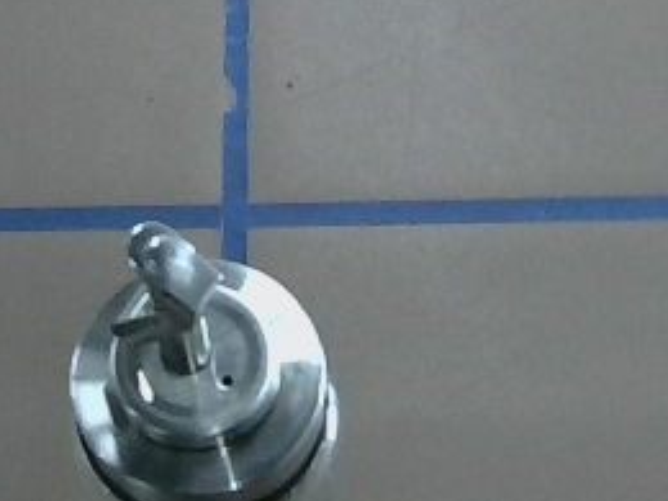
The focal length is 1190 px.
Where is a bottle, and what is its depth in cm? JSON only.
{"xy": [201, 394], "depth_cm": 22.6}
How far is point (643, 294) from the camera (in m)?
0.42
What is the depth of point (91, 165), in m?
0.45
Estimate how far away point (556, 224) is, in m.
0.43
